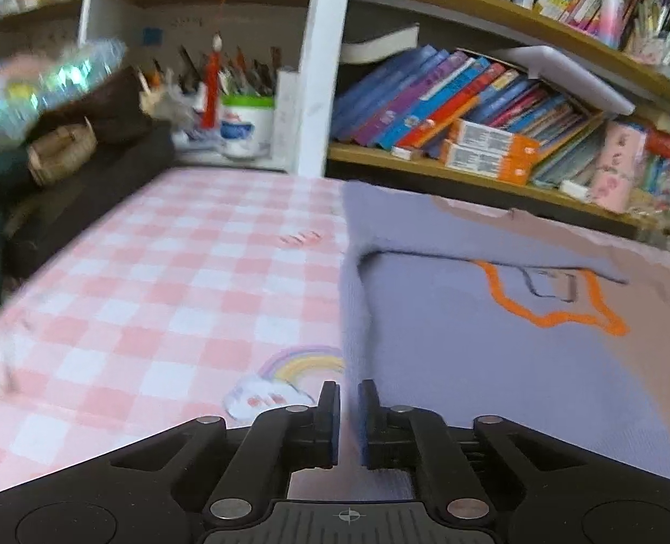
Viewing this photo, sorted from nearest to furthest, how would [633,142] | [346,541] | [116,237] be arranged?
1. [346,541]
2. [116,237]
3. [633,142]

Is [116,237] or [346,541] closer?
[346,541]

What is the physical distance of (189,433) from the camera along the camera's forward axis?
3.28 inches

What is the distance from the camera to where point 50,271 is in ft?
0.846

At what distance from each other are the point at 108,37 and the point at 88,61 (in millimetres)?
328

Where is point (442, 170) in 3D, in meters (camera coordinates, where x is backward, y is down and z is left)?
(-0.592, -0.157, -0.162)

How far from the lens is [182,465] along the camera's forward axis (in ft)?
0.229

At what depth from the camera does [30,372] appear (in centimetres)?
16.7

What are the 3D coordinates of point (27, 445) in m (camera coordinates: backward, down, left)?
(-0.129, 0.074, 0.139)

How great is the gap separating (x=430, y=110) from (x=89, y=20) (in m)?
0.607

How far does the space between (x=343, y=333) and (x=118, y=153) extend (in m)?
0.360

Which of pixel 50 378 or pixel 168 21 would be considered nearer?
pixel 50 378

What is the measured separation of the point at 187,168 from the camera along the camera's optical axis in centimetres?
54.6

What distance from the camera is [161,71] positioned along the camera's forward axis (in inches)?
26.05

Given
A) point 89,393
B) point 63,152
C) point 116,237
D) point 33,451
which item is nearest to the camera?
point 33,451

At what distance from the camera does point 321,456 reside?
0.290ft

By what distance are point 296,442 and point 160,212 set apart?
0.361 m

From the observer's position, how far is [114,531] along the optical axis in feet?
0.156

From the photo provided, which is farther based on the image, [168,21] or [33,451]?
[168,21]

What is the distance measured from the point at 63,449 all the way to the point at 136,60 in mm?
850

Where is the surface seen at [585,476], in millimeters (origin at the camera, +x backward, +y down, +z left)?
(-59, 39, -48)

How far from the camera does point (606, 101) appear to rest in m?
0.523

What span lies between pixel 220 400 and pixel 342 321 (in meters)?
0.100
